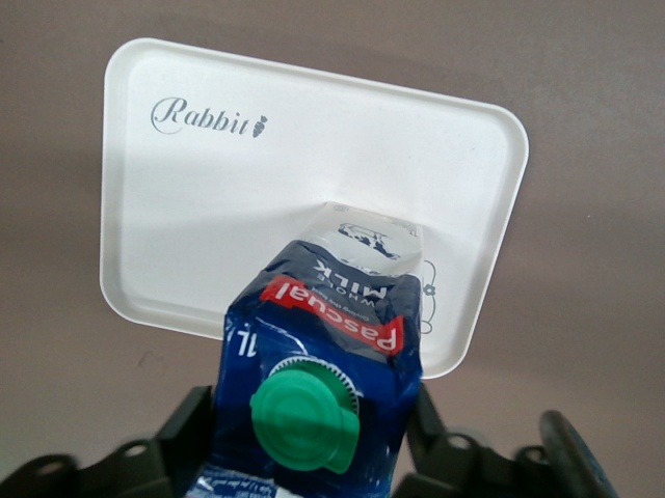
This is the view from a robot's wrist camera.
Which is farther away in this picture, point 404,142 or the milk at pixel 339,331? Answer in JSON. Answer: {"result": "point 404,142"}
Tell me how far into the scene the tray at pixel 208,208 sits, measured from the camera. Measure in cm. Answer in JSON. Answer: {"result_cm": 31.3}
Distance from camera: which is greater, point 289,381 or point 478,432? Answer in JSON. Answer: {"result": "point 478,432"}
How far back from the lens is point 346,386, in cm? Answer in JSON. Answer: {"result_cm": 12.6}
